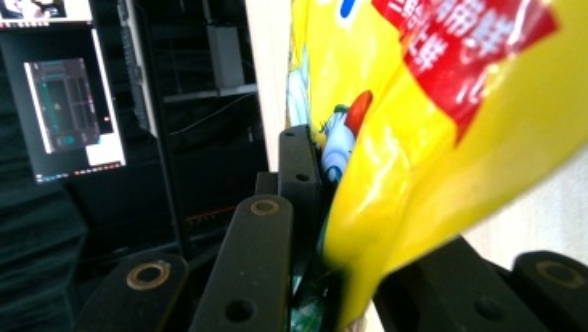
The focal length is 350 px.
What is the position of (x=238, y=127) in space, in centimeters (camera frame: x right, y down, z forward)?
(-32.8, -22.9, 205.3)

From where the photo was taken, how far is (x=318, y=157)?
4.19 inches

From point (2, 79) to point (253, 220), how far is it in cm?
225.5

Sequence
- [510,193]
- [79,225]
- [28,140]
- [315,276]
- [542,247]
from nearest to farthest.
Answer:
[510,193], [315,276], [542,247], [28,140], [79,225]

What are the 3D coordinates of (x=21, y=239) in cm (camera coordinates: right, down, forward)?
(-147.2, 39.9, 186.8)

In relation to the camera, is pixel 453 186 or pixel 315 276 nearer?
pixel 453 186

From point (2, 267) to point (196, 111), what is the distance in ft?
4.343

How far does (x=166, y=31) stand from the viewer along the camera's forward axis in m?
1.811

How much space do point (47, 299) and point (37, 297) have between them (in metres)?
0.048

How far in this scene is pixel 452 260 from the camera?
0.064 meters

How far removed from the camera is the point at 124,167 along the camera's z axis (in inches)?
62.56

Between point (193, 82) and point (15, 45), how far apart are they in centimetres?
72.4

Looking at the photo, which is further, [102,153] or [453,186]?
[102,153]

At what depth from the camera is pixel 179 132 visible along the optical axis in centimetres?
186.9

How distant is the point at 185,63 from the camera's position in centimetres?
188.6

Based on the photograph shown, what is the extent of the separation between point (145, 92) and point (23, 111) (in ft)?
1.972

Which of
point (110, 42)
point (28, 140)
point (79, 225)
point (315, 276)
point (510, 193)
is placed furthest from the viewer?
point (79, 225)

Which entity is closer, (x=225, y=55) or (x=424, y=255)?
(x=424, y=255)

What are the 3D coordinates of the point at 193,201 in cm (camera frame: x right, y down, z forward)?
(-57.4, 20.1, 199.1)

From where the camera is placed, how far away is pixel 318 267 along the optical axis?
8.4cm

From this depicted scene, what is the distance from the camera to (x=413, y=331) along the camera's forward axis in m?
0.066

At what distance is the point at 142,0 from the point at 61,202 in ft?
4.653

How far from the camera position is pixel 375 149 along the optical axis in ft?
0.208
